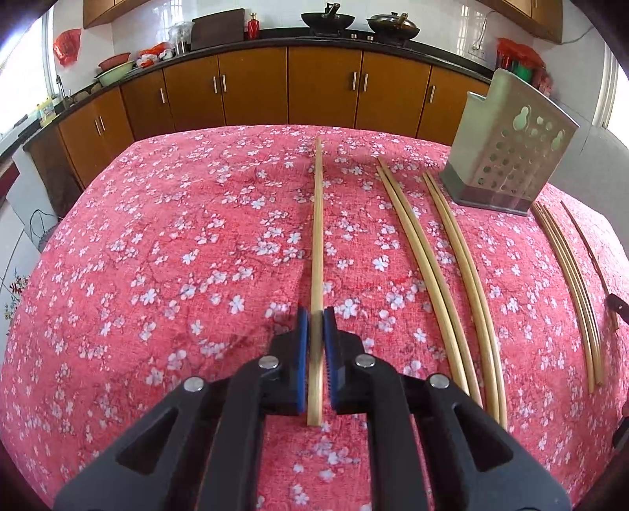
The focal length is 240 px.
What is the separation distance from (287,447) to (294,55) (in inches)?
55.61

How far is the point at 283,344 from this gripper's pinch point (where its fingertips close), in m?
0.046

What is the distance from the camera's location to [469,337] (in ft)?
0.412

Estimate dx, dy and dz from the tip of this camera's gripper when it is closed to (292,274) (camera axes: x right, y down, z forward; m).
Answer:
(-0.012, -0.024, 0.020)

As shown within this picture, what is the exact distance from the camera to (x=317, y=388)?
0.345 ft

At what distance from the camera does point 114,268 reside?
145mm

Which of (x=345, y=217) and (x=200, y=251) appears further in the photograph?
(x=345, y=217)

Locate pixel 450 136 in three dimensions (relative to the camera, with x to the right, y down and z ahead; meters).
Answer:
(0.865, -0.755, 1.209)

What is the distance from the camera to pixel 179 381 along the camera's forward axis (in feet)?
0.339

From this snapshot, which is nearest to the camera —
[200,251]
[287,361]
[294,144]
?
[287,361]

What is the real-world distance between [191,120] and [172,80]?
0.316m

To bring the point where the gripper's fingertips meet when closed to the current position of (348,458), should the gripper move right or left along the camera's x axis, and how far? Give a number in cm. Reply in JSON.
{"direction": "right", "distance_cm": 1.7}

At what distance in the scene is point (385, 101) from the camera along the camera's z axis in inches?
43.53

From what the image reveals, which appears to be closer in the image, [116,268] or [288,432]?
[288,432]

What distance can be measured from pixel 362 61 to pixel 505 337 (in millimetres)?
1349

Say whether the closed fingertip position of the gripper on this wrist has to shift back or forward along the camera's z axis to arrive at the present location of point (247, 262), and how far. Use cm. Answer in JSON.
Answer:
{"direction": "forward", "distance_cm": 2.4}

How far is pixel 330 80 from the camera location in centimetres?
104.0

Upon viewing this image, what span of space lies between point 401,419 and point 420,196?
0.210 metres

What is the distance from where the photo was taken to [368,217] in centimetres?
18.9

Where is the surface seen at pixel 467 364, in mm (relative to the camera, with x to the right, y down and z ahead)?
(92, 65, 113)

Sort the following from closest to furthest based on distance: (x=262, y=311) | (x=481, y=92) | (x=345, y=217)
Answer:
(x=262, y=311) < (x=345, y=217) < (x=481, y=92)

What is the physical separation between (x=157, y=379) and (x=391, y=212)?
207 millimetres

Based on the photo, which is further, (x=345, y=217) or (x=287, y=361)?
(x=345, y=217)

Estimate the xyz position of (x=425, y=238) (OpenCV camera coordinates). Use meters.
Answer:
(0.087, -0.014, 0.173)

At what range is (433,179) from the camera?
22.9 centimetres

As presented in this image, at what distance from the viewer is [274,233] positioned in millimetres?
172

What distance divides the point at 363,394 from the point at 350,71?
4.546 feet
